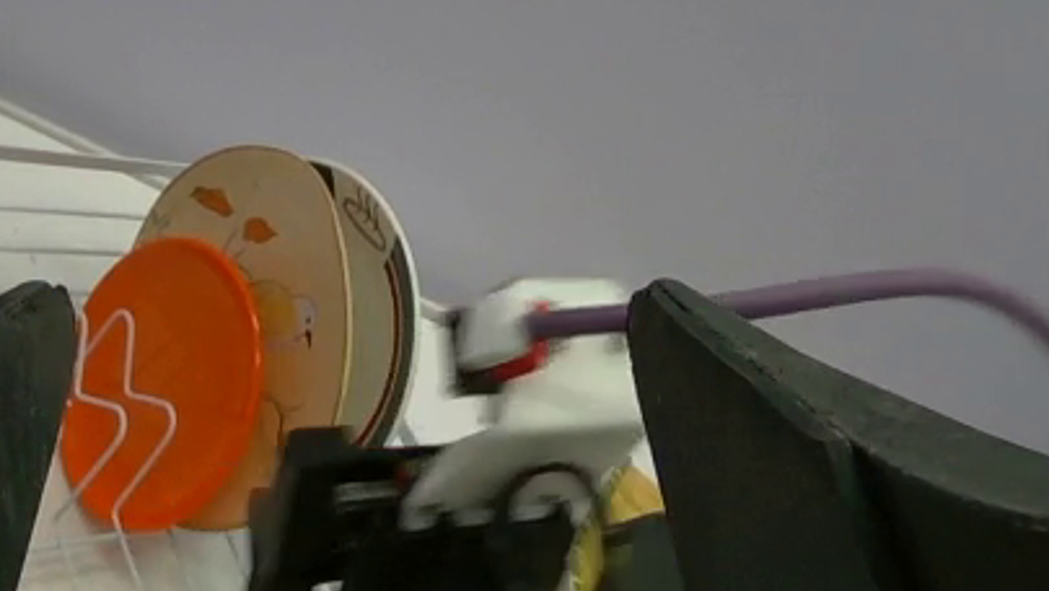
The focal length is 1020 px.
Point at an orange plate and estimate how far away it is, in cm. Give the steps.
Location: (195, 351)
Endpoints: (137, 529), (196, 242)
Apparent size = √((196 - 137)² + (529 - 242)²) = 293 px
Real size ≈ 14.7 cm
Depth = focal length × real size / apparent size = 1020 × 14.7 / 293 = 51.2 cm
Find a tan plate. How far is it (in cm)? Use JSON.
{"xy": [255, 200], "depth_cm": 54.6}
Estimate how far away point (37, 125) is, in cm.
77.8
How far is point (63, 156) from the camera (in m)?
0.635
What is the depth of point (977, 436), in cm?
8.8
